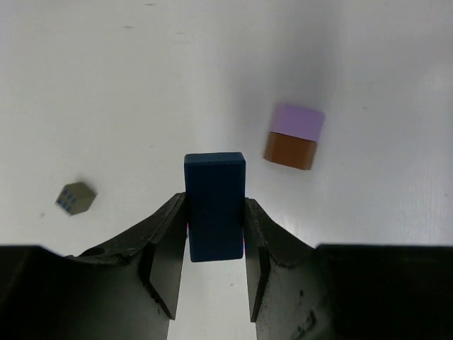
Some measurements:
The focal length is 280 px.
Suppose a coordinate system puts the brown block at [285, 150] at a higher x than the dark blue block at [214, 176]. Toward which image side, right or left, does x increase? -> right
If this photo were rotated a quarter turn clockwise, would the brown block at [285, 150] end up below or above the dark blue block at [214, 176]? -> below
